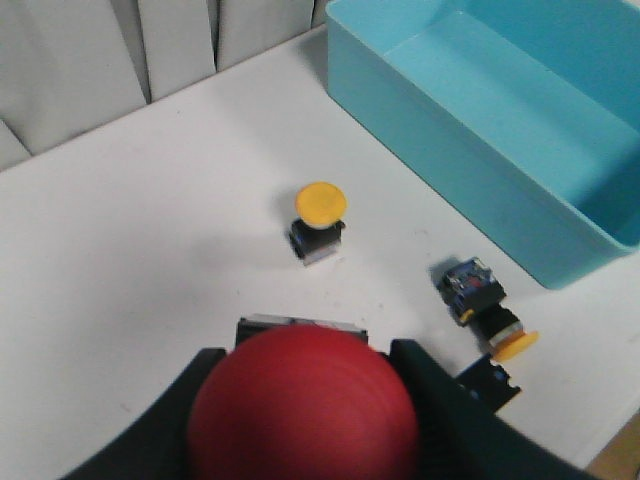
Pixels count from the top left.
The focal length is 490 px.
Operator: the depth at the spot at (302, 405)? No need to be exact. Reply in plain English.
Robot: The depth is 0.08 m.
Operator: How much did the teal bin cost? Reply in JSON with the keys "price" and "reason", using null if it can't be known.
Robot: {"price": null, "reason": "The photo can't show what the bin cost."}
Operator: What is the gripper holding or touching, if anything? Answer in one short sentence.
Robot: I can't tell for sure, because a red rounded shape at the bottom edge blocks the view of where the gripper would make contact.
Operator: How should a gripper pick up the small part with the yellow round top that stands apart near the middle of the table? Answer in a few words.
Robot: Grip its dark body gently from the sides.
